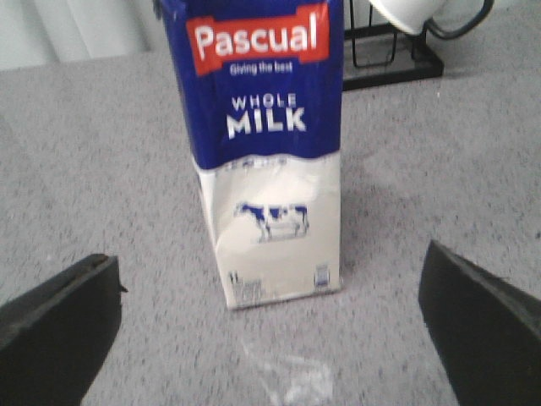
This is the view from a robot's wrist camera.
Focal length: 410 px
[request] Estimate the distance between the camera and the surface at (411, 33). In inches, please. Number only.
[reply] 16.1
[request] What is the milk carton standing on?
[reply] The milk carton is standing on a grey speckled surface.
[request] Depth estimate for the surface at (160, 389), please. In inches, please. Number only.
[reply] 9.2
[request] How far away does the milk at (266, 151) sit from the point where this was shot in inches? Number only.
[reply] 7.5
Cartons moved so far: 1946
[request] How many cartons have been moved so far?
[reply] 1946 cartons
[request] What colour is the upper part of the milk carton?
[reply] The upper part of the carton is dark blue.
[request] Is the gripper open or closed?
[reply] It is open.
